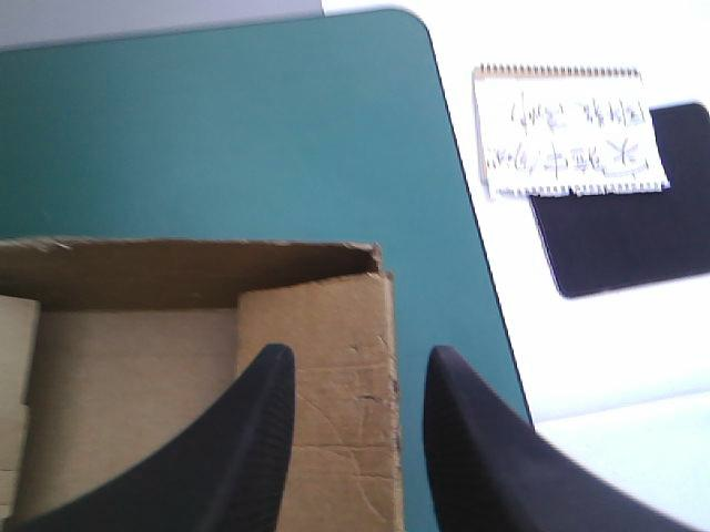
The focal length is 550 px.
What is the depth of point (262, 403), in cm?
9.1
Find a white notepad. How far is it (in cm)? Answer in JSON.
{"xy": [566, 133], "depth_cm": 46.7}
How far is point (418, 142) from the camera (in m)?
0.43
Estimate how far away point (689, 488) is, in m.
0.38
